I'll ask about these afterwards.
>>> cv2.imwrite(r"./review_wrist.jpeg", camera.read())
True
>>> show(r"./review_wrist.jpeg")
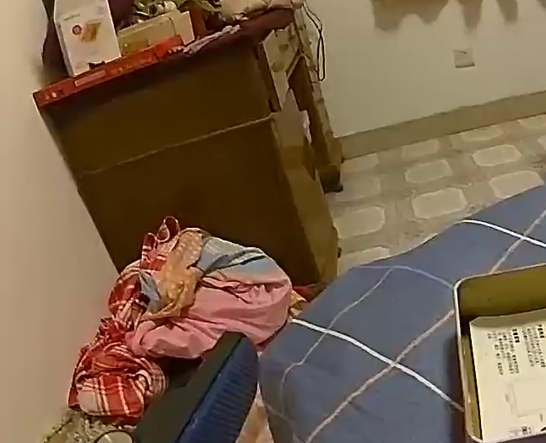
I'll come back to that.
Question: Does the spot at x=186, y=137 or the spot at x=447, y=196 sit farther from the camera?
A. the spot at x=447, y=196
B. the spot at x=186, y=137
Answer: A. the spot at x=447, y=196

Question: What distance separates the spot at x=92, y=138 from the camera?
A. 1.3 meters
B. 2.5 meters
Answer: A. 1.3 meters

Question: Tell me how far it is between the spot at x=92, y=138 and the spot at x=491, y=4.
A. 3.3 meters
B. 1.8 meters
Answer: B. 1.8 meters

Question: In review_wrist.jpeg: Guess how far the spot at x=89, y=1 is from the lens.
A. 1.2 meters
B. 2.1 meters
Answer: A. 1.2 meters

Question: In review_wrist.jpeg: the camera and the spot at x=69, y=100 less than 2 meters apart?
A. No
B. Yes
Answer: B. Yes

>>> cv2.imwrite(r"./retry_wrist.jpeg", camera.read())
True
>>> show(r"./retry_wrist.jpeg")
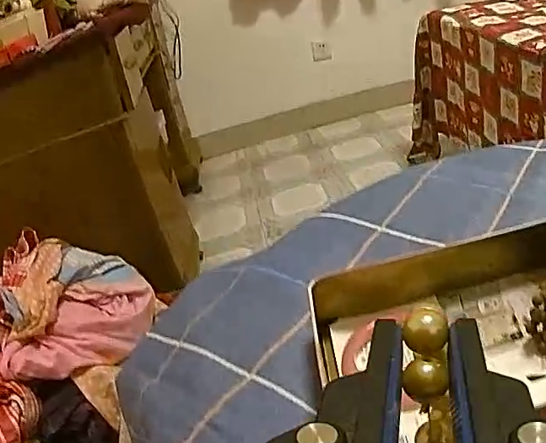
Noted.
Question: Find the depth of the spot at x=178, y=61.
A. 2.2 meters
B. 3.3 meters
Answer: A. 2.2 meters

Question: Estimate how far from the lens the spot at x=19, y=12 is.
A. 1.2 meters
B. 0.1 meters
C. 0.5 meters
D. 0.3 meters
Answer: A. 1.2 meters

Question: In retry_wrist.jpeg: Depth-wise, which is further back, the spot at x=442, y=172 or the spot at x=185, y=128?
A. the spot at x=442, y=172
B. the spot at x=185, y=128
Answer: B. the spot at x=185, y=128

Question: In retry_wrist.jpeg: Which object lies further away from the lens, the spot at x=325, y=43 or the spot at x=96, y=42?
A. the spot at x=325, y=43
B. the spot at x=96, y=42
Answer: A. the spot at x=325, y=43

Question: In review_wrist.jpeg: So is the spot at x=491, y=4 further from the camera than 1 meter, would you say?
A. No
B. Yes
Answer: B. Yes

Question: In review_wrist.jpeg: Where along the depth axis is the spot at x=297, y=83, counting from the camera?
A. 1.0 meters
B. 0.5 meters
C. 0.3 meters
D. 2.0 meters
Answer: D. 2.0 meters

